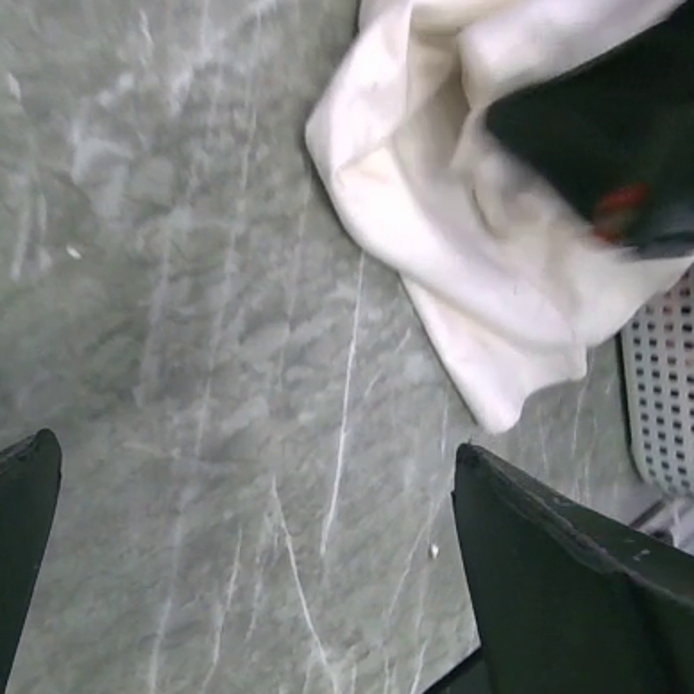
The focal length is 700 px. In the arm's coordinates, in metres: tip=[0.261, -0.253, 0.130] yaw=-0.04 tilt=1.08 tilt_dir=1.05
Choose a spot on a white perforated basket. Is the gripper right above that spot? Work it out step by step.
White perforated basket: at (687, 378)
Going straight down, the gripper lands at: (41, 426)
Error right in the picture ~ 0.399 m
Error up in the picture ~ 0.023 m
Picture right, in the arm's axes = (cos(yaw), sin(yaw)) = (cos(-0.04), sin(-0.04)) = (0.999, -0.040)
Picture up, in the arm's axes = (-sin(yaw), cos(yaw)) = (0.040, 0.999)
Move = error right * picture right + error up * picture up = 0.399 * (0.999, -0.040) + 0.023 * (0.040, 0.999) = (0.400, 0.007) m
Target = tip + move = (0.261, -0.253) + (0.400, 0.007) = (0.661, -0.246) m
Length of the move = sqrt(0.400**2 + 0.007**2) = 0.400 m
Lined up (within 0.02 m)? 0.400 >= 0.02, so no
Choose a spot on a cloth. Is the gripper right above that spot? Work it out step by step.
Cloth: at (469, 20)
Going straight down, the gripper lands at: (41, 426)
Error right in the picture ~ 0.146 m
Error up in the picture ~ 0.164 m
Picture right, in the arm's axes = (cos(yaw), sin(yaw)) = (cos(-0.04), sin(-0.04)) = (0.999, -0.040)
Picture up, in the arm's axes = (-sin(yaw), cos(yaw)) = (0.040, 0.999)
Move = error right * picture right + error up * picture up = 0.146 * (0.999, -0.040) + 0.164 * (0.040, 0.999) = (0.152, 0.158) m
Target = tip + move = (0.261, -0.253) + (0.152, 0.158) = (0.413, -0.095) m
Length of the move = sqrt(0.152**2 + 0.158**2) = 0.219 m
Lined up (within 0.02 m)? 0.219 >= 0.02, so no
